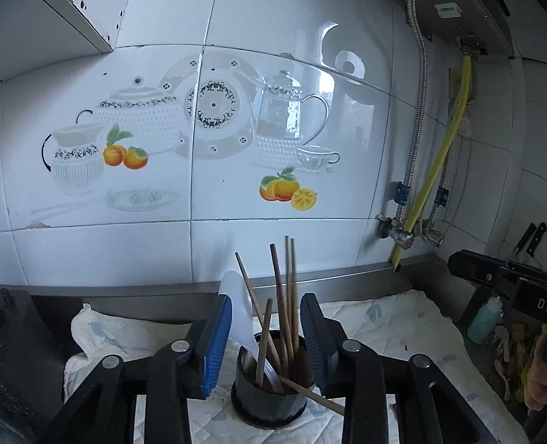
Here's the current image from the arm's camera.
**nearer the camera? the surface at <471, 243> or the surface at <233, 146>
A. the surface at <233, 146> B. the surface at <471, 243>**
A. the surface at <233, 146>

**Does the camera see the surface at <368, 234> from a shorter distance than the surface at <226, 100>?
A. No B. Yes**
A. No

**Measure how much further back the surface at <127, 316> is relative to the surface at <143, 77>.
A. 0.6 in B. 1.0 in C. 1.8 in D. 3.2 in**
D. 3.2 in

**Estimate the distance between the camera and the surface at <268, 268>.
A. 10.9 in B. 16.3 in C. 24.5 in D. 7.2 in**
B. 16.3 in

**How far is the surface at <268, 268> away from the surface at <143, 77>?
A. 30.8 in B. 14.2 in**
B. 14.2 in

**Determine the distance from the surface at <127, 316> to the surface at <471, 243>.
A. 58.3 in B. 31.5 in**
B. 31.5 in

